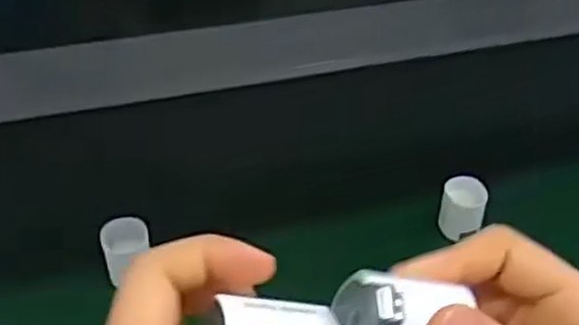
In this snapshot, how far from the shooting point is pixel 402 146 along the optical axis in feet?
3.066

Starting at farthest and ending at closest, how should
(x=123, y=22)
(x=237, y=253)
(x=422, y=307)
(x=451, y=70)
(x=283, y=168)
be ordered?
1. (x=123, y=22)
2. (x=283, y=168)
3. (x=451, y=70)
4. (x=237, y=253)
5. (x=422, y=307)

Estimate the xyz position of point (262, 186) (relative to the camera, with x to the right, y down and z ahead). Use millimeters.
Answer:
(-34, 32, 1002)

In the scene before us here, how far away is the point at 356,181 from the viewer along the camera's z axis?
0.966 meters

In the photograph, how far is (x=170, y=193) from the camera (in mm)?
1013

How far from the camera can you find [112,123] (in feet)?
3.267

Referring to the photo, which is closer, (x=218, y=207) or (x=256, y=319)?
(x=256, y=319)

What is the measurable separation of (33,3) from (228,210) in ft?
1.221

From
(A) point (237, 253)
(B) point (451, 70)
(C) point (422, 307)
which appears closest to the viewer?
(C) point (422, 307)

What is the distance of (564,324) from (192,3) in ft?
3.125

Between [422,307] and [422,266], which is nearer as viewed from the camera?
[422,307]

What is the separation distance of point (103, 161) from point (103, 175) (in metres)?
0.020

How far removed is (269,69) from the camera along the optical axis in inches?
34.70

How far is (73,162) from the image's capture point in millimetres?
1005

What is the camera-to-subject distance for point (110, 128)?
3.269 ft

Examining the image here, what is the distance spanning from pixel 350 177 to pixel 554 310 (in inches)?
28.59

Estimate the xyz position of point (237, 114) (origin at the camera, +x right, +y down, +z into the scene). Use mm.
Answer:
(-65, -60, 989)

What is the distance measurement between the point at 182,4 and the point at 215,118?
21.7 cm

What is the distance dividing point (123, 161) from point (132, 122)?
51mm

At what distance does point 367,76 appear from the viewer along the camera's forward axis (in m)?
0.931

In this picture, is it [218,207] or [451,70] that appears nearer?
[451,70]

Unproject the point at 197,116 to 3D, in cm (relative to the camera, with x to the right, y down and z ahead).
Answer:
(-11.4, -5.8, 99.6)

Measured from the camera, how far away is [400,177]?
3.093 ft
